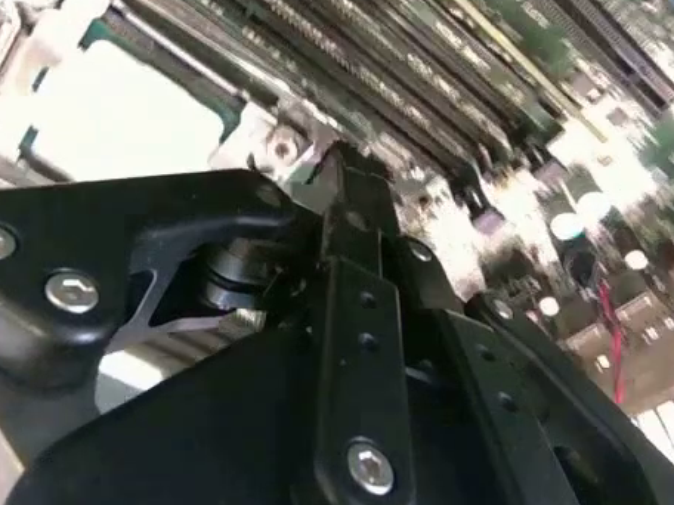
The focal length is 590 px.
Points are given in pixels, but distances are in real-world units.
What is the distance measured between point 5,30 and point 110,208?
0.08 m

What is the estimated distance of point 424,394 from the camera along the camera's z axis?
0.09 m

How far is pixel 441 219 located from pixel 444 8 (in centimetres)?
6.5

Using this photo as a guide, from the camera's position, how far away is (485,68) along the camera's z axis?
0.14 meters

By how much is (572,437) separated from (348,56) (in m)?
0.10

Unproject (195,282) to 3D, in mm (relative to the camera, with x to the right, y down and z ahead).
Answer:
(-26, 5, 106)

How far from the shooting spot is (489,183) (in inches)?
6.06

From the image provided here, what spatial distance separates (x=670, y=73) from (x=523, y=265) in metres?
0.07

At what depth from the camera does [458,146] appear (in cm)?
15.9

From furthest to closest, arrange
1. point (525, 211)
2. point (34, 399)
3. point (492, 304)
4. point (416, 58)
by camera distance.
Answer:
point (525, 211) > point (416, 58) > point (492, 304) > point (34, 399)

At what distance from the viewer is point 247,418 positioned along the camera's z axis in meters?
0.07

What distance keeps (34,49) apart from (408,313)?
109mm

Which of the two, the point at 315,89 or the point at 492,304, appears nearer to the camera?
the point at 492,304

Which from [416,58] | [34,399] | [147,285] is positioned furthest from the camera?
[416,58]

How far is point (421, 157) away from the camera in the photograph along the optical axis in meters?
0.16

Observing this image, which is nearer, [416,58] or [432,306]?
[432,306]

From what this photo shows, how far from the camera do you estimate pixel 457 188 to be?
162 mm

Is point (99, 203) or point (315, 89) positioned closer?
point (99, 203)

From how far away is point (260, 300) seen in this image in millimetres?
111

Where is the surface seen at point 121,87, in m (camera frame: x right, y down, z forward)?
(-0.053, -0.041, 0.141)

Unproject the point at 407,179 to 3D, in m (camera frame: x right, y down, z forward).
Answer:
(0.020, -0.021, 0.169)

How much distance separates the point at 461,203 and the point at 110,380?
0.473 ft

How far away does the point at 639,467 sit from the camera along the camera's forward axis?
8.9 centimetres
